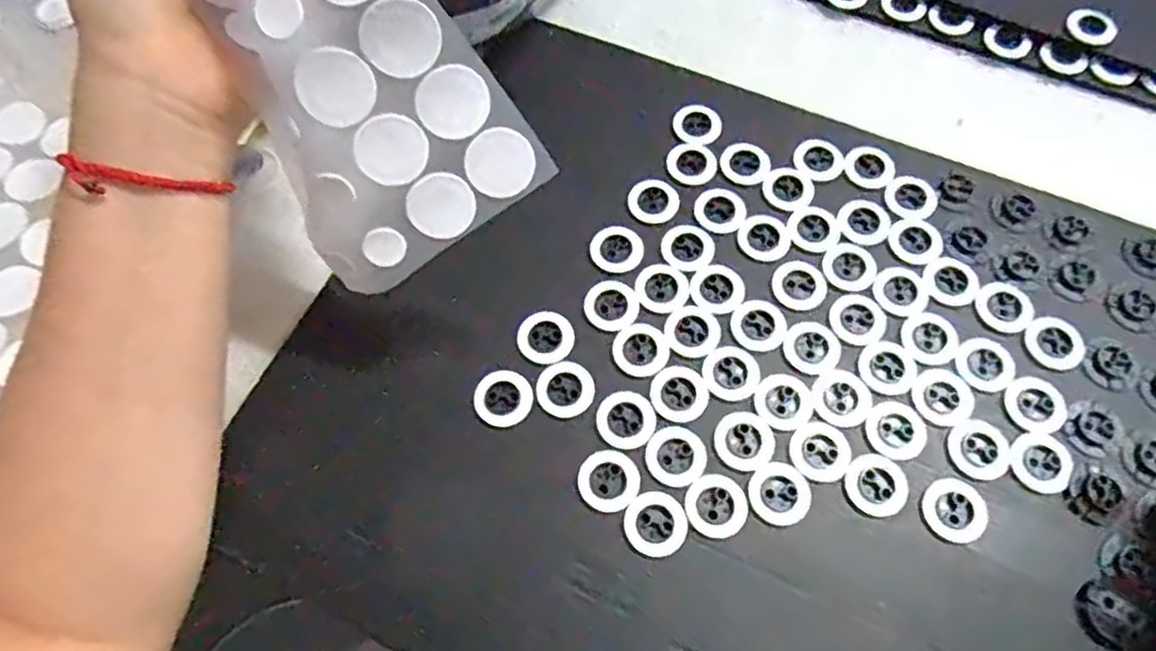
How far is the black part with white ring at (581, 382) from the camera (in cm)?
35.0
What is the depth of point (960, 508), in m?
0.321
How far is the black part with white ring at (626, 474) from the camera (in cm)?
33.1
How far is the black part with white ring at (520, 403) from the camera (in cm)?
35.0
